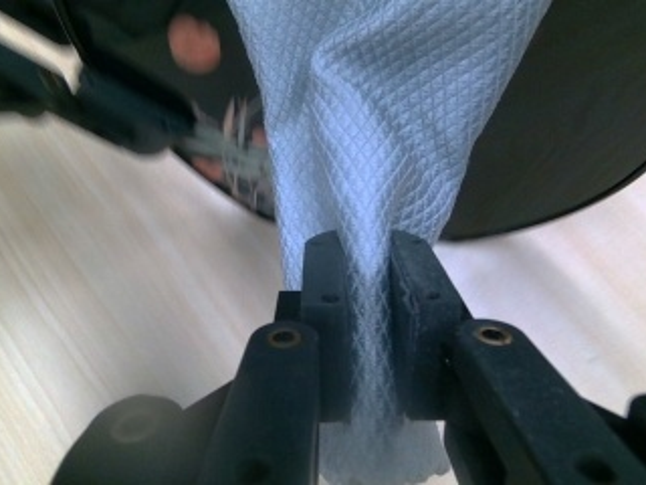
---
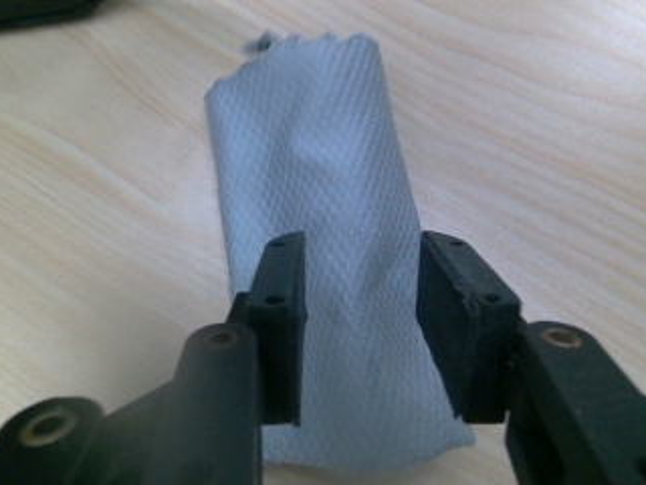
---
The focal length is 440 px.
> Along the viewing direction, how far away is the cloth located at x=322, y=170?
about 4.8 inches
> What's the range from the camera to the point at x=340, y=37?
about 6.7 inches
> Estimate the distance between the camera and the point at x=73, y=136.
about 6.2 inches
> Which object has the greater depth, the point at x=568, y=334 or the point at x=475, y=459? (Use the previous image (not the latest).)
the point at x=568, y=334
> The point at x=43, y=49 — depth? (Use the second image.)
about 6.5 inches
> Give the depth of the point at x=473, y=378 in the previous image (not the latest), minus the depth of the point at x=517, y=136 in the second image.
-4.1 inches
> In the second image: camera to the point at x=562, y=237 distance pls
about 6.1 inches
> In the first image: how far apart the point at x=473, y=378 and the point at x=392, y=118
about 2.3 inches
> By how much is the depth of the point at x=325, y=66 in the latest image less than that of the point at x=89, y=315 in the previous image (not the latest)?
3.4 inches
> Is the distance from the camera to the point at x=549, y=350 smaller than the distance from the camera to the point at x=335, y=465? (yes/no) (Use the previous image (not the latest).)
no
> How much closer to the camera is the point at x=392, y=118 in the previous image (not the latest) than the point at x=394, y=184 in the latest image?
1.1 inches
